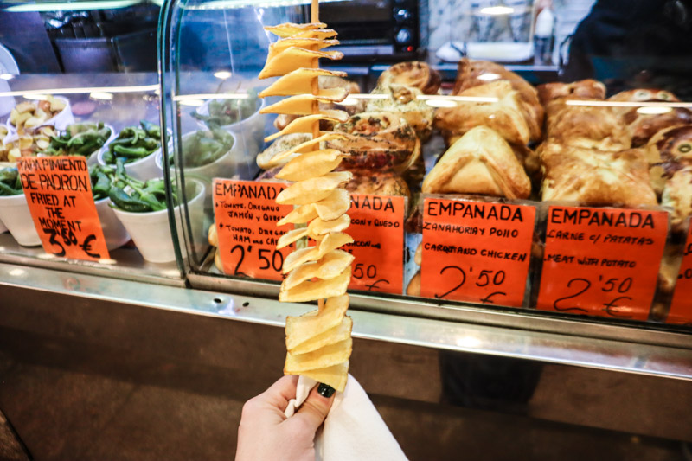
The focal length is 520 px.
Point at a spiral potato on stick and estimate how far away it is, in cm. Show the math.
Position in the image: (311, 201)
Endpoints: (315, 0), (329, 384)
Size in the image = sqrt((329 - 315)^2 + (384 - 0)^2) = 384 px
Actual size: about 31.5 cm
Depth = focal length * actual size / size in the image = 520 * 31.5 / 384 = 42.7 cm
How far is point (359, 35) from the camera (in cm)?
88.7
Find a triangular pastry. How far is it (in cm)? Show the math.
Position in the image: (479, 168)
Endpoints: (432, 168), (523, 169)
Size in the image = sqrt((523 - 432)^2 + (169 - 168)^2) = 91 px
Actual size: about 11.3 cm
Depth = focal length * actual size / size in the image = 520 * 11.3 / 91 = 64.6 cm
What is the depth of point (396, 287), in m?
0.68
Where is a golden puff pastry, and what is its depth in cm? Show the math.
Position in the image: (595, 176)
Endpoints: (543, 169), (650, 184)
Size in the image = sqrt((650 - 543)^2 + (184 - 169)^2) = 108 px
Actual size: about 12.7 cm
Depth = focal length * actual size / size in the image = 520 * 12.7 / 108 = 61.1 cm
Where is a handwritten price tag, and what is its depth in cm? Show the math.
Position in the image: (601, 260)
Endpoints: (541, 278), (663, 243)
Size in the image = sqrt((663 - 541)^2 + (278 - 243)^2) = 127 px
Actual size: about 14.4 cm
Depth = focal length * actual size / size in the image = 520 * 14.4 / 127 = 59.0 cm
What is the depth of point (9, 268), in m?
0.87
